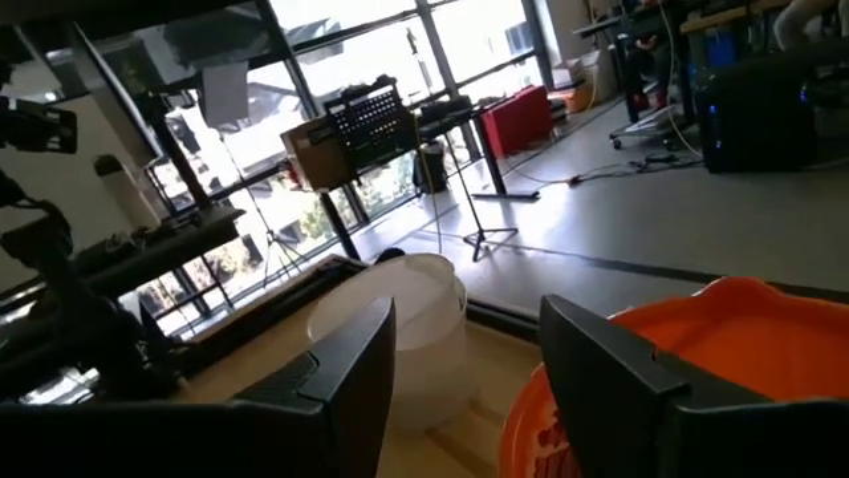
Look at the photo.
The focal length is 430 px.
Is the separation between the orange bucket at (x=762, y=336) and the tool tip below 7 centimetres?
No

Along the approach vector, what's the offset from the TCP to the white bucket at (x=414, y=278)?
32.2 centimetres

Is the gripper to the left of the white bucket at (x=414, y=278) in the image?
No

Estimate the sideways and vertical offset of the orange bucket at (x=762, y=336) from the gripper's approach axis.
Right: 14.3 centimetres, down: 5.7 centimetres

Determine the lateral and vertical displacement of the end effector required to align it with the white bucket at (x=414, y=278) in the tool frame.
Left: 3.2 centimetres, down: 14.6 centimetres

